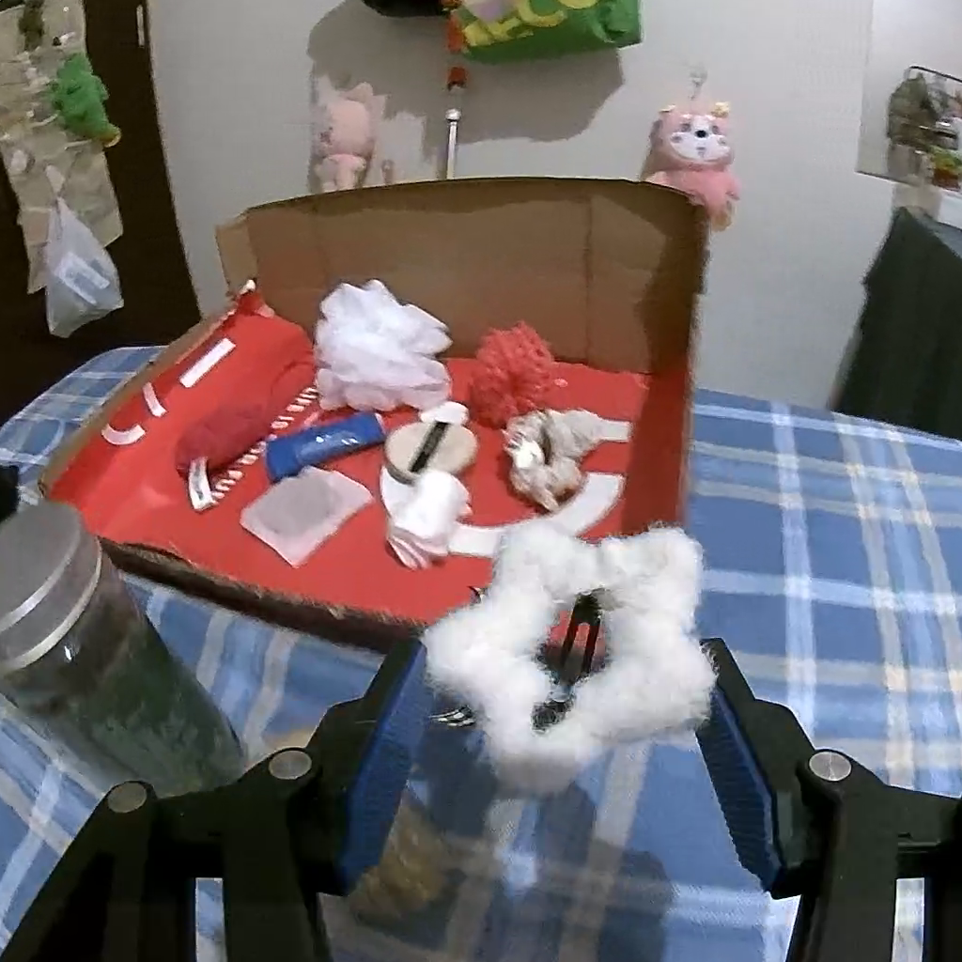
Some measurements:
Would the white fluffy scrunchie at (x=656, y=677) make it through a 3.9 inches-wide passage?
Yes.
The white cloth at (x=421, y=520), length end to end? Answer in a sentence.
Judging from the image, the white cloth at (x=421, y=520) is about 1.9 inches long.
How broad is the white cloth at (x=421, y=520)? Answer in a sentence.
From the image, the width of the white cloth at (x=421, y=520) is estimated at 1.2 inches.
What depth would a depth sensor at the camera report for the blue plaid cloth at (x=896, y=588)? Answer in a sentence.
The blue plaid cloth at (x=896, y=588) lies at roughly 10.0 inches from the camera.
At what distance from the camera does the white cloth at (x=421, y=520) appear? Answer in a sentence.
Seen from the camera, the white cloth at (x=421, y=520) lies at a depth of 10.4 inches.
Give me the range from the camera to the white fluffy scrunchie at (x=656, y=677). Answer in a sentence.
From the viewpoint of this photo, the white fluffy scrunchie at (x=656, y=677) is 4.0 inches away.
